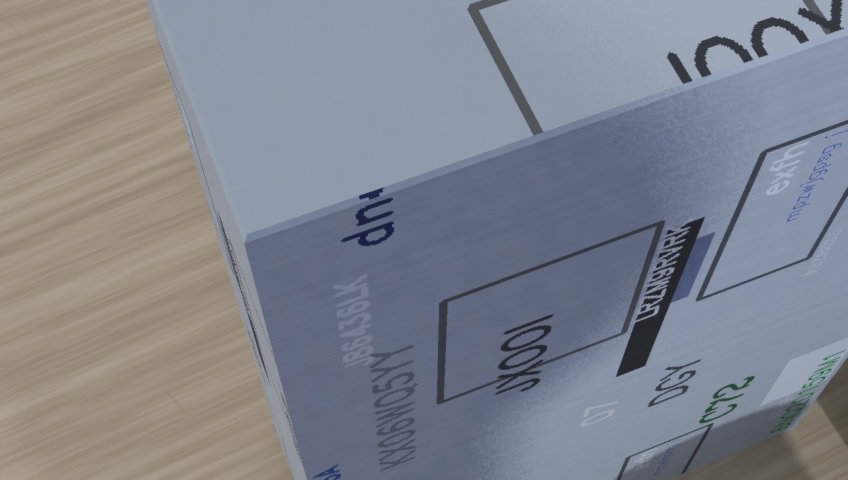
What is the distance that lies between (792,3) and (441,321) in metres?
0.080

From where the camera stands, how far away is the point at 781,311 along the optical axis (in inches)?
11.75

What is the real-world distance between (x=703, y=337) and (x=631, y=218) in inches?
3.27

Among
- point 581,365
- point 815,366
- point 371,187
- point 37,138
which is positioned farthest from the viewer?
point 37,138

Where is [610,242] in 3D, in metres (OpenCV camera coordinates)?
(0.033, 0.000, 0.224)

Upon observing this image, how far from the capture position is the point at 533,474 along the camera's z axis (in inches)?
13.24

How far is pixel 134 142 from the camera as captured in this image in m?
0.465

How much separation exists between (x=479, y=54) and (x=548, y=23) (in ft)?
0.040

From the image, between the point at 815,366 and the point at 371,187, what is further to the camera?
the point at 815,366

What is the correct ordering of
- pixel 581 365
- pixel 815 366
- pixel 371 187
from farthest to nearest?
1. pixel 815 366
2. pixel 581 365
3. pixel 371 187

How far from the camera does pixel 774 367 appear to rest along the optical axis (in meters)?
0.339

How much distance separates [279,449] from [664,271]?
198 mm

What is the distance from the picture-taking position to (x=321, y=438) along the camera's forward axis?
0.825 ft

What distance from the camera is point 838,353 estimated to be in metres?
0.352

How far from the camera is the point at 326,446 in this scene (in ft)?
0.841

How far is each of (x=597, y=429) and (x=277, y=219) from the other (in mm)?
169

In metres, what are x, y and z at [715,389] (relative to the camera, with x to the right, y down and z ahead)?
(0.077, 0.040, 0.335)

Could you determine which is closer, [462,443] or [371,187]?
[371,187]

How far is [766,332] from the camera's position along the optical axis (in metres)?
0.308

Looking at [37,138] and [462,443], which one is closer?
[462,443]

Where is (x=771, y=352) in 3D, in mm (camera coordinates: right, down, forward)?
(89, 29, 325)

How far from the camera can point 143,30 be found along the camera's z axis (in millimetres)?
490

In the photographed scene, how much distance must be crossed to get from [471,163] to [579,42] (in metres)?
0.027
